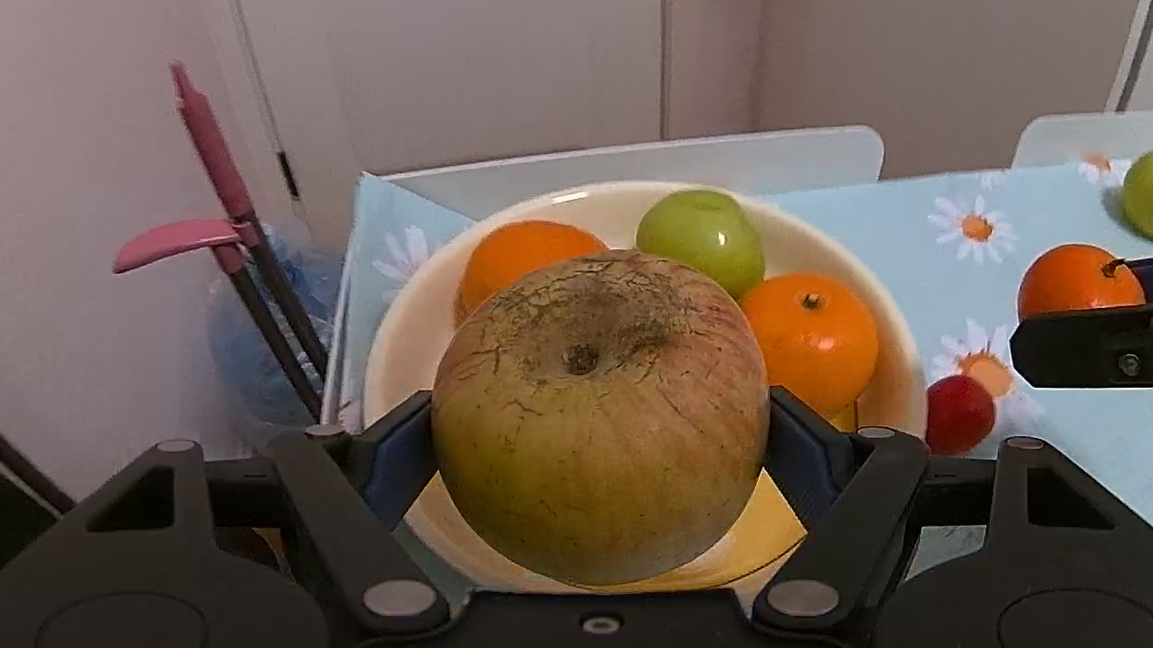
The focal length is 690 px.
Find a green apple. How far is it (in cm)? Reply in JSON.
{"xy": [699, 229], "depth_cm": 26.0}
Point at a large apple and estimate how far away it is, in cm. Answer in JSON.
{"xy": [602, 399], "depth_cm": 11.3}
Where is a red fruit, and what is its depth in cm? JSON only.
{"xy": [959, 407], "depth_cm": 22.5}
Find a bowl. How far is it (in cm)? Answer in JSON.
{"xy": [414, 333], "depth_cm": 25.5}
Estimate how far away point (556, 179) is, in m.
0.323
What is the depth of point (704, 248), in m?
0.258
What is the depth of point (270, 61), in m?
1.111
